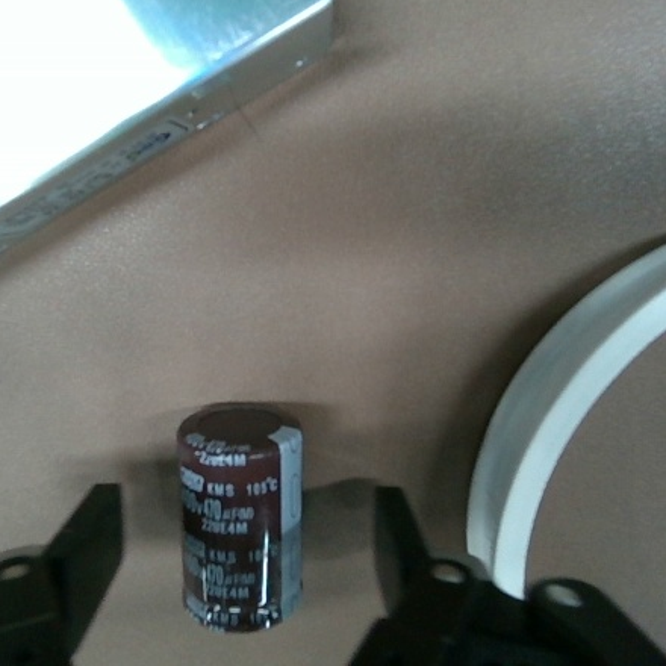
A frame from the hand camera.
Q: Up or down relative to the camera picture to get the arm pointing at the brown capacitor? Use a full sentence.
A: From the wrist cam's viewpoint, getting the tool on the brown capacitor means going up.
